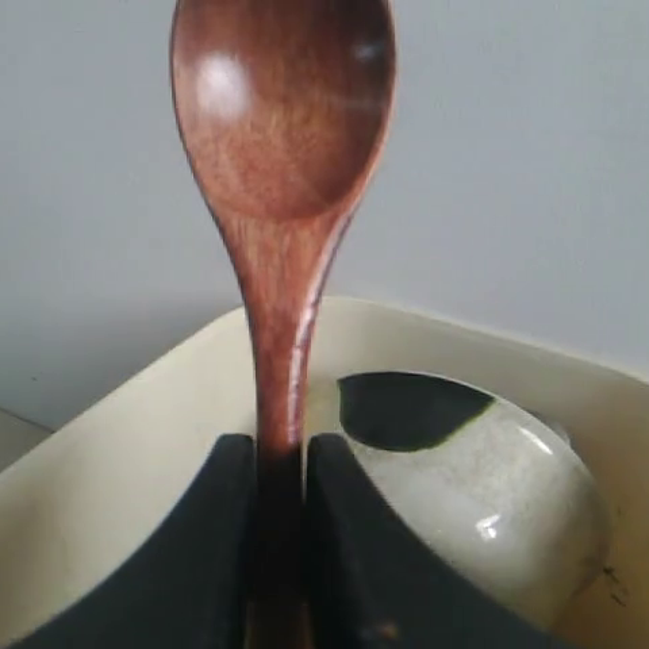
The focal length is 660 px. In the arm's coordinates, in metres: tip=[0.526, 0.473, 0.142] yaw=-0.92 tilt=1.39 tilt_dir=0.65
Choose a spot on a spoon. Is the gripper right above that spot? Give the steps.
Spoon: pixel (281, 108)
Spot straight below the gripper: (283, 484)
Gap right in the image ≈ -0.001 m
Gap up in the image ≈ 0.023 m
Image right, in the arm's axes = (cos(yaw), sin(yaw)) = (cos(-0.92), sin(-0.92)) = (0.606, -0.796)
Image up, in the arm's axes = (-sin(yaw), cos(yaw)) = (0.796, 0.606)
Move = gap right × image right + gap up × image up = -0.001 × (0.606, -0.796) + 0.023 × (0.796, 0.606) = (0.018, 0.015) m
Goal = tip + move = (0.526, 0.473) + (0.018, 0.015) = (0.544, 0.488) m
Distance to move = √(0.018² + 0.015²) = 0.023 m
Lined up (within 0.02 m)? 0.023 ≥ 0.02, so no
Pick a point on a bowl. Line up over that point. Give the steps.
Bowl: pixel (483, 500)
Spot straight below the gripper: (283, 484)
Gap right in the image ≈ 0.066 m
Gap up in the image ≈ 0.063 m (measured parallel to the ground, though from here the point appears below the landing spot)
Image right, in the arm's axes = (cos(yaw), sin(yaw)) = (cos(-0.92), sin(-0.92)) = (0.606, -0.796)
Image up, in the arm's axes = (-sin(yaw), cos(yaw)) = (0.796, 0.606)
Move = gap right × image right + gap up × image up = 0.066 × (0.606, -0.796) + 0.063 × (0.796, 0.606) = (0.090, -0.014) m
Goal = tip + move = (0.526, 0.473) + (0.090, -0.014) = (0.616, 0.459) m
Distance to move = √(0.090² + (-0.014)²) = 0.091 m
Lined up already (within 0.02 m)? 0.091 ≥ 0.02, so no
